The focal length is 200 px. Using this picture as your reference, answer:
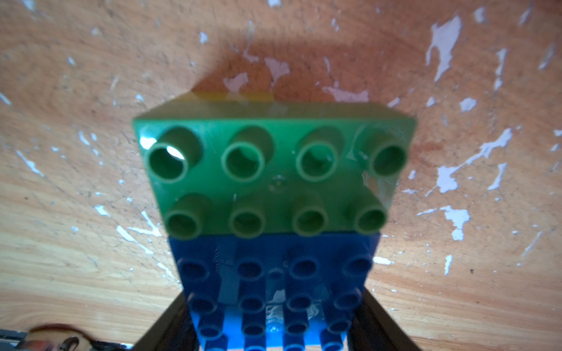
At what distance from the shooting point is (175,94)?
2.99 inches

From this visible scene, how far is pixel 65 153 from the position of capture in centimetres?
8.4

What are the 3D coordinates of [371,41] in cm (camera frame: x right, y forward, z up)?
(3.5, 7.1, 4.4)

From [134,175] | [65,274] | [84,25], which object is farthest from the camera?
[65,274]

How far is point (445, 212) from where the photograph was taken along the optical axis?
0.355 ft

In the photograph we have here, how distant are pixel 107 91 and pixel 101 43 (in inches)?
0.58

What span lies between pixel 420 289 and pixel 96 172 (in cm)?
20.5

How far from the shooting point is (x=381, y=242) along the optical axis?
4.57 inches

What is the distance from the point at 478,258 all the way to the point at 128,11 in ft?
0.704

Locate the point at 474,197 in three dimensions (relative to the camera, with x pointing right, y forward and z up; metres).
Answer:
(0.106, 0.105, -0.013)

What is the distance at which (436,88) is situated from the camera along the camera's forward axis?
0.079 m

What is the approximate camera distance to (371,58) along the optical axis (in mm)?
74

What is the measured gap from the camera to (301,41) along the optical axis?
0.230ft

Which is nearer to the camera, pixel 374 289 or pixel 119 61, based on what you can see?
pixel 119 61

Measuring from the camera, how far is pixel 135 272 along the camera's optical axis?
0.119 metres

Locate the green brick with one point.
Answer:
(274, 170)

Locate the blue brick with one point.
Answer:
[274, 263]

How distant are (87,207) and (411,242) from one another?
0.177 m

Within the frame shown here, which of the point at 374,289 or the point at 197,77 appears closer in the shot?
the point at 197,77
